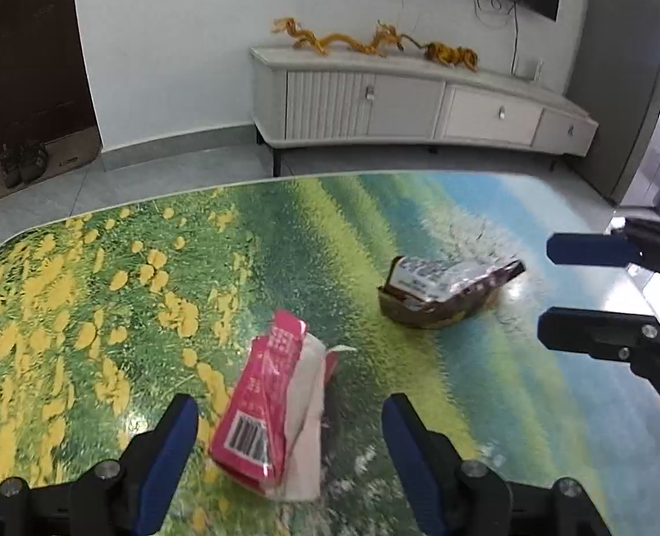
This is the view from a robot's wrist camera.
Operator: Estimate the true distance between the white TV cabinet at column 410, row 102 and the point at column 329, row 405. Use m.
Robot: 1.209 metres
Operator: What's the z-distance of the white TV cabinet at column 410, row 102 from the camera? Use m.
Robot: 1.134 metres
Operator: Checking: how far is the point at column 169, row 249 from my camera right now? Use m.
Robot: 0.218 metres
